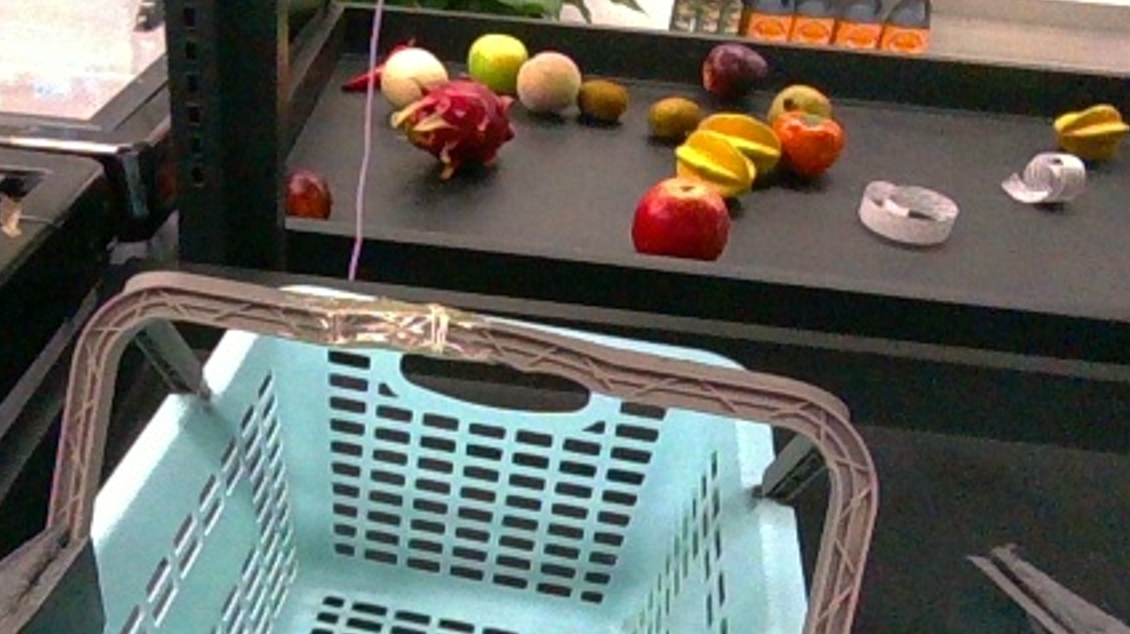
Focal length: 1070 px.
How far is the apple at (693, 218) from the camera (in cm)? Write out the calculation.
True span ~ 9.4 cm
Edges: (636, 212), (729, 222)
Apparent span = sqrt((729 - 636)**2 + (222 - 212)**2) = 94 px
Depth = focal length * true span / apparent span = 1070 * 9.4 / 94 = 107.0 cm
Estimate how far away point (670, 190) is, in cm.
110.2
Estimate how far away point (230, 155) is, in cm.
88.4
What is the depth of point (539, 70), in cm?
144.3
